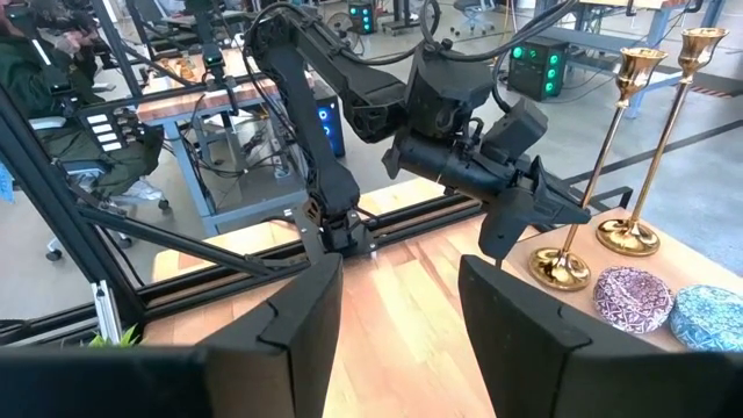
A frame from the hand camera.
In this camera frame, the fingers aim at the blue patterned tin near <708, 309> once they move down.
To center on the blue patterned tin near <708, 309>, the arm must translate right.
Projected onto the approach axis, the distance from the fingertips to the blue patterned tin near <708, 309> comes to 19 centimeters.
